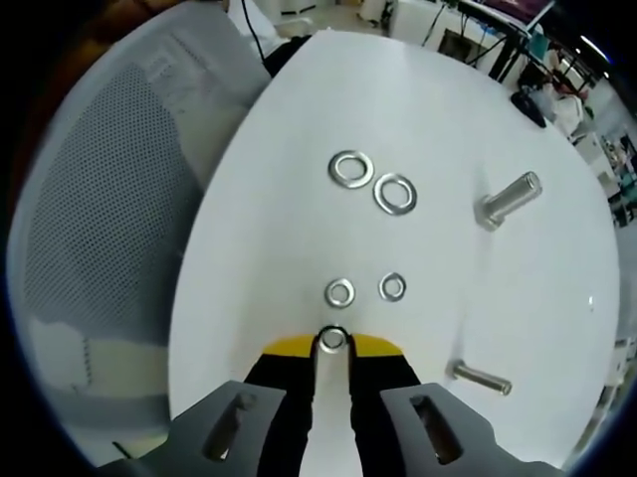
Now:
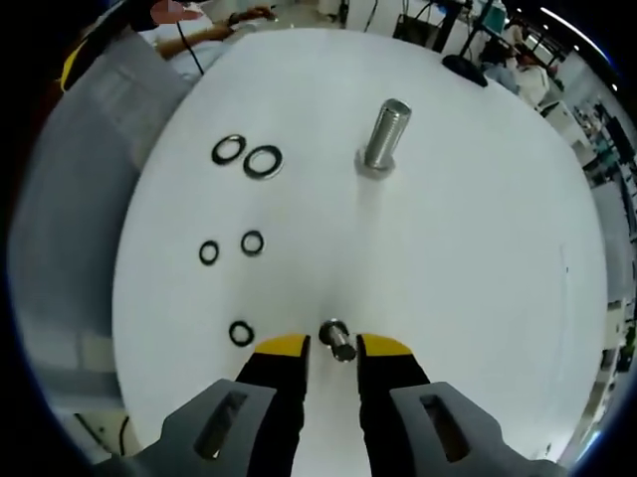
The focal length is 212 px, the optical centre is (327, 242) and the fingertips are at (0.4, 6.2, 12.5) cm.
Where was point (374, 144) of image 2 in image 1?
[498, 201]
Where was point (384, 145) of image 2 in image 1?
[509, 205]
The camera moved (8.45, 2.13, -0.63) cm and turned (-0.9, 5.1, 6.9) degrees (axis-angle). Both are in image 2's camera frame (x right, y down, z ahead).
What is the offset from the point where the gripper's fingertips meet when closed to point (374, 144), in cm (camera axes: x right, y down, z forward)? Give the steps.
Match in image 1: (498, 201)
Lens distortion: too large to triangulate
Estimated depth ≈ 13.6 cm
Right of the camera ≈ 3.4 cm
Down from the camera ≈ -7.0 cm
Offset = (right, down, depth) − fingertips = (3.4, -7.0, 13.6) − (0.4, 6.2, 12.5) = (3.0, -13.2, 1.1) cm
Between the fingers? no
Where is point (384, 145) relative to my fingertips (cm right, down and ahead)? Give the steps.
Match in image 1: (509, 205)
Lens distortion: too large to triangulate
Estimated depth ≈ 13.1 cm
Right of the camera ≈ 4.0 cm
Down from the camera ≈ -6.7 cm
Offset = (right, down, depth) − fingertips = (4.0, -6.7, 13.1) − (0.4, 6.2, 12.5) = (3.6, -12.9, 0.6) cm
Between the fingers? no
